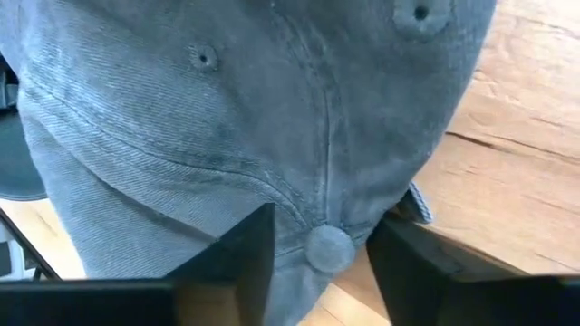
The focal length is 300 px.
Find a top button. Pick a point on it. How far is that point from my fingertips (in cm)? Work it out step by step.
Where the fingertips would meet: at (324, 212), depth ≈ 10.9 cm
Top button: at (328, 249), depth ≈ 9.6 cm
Forward = object depth - fingertip depth = 9.6 - 10.9 = -1.3 cm
Right of the fingertips ≈ 0.0 cm
Down from the fingertips ≈ 1.0 cm
Total distance = √(forward² + right² + down²) = √((-1.3)² + 0.0² + 1.0²) = 1.6 cm
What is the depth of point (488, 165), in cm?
8.8
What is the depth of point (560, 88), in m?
0.076
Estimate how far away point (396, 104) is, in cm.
7.8
